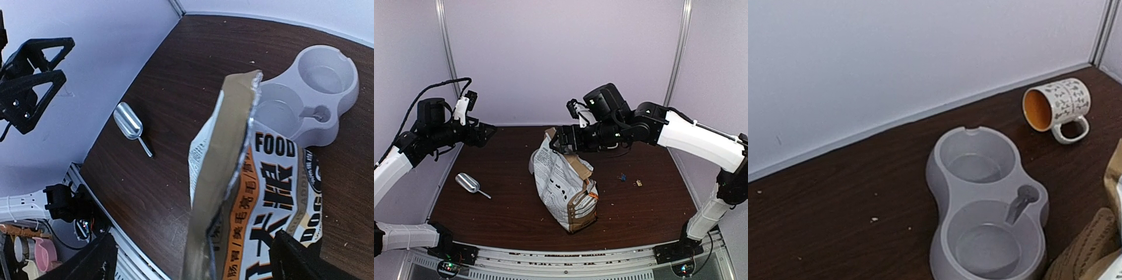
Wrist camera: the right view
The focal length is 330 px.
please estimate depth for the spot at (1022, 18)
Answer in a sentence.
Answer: Looking through the camera, the spot at (1022, 18) is about 68.4 centimeters away.
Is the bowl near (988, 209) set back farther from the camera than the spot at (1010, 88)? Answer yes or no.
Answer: no
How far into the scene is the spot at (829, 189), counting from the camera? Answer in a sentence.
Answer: The z-distance from the camera to the spot at (829, 189) is 51.9 centimeters.
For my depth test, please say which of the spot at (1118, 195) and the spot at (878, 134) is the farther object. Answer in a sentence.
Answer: Of the pair the spot at (1118, 195) and the spot at (878, 134), the one farther out is the spot at (878, 134).
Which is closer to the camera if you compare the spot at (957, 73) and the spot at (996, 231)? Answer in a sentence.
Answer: The nearer to the camera, of the spot at (957, 73) and the spot at (996, 231), is the spot at (996, 231).
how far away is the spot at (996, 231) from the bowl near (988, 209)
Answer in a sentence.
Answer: The spot at (996, 231) lies at a distance from the bowl near (988, 209) of about 3.6 centimeters.
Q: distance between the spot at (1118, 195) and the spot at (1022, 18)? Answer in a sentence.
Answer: The segment joining the spot at (1118, 195) and the spot at (1022, 18) has a length of 55.9 centimeters.
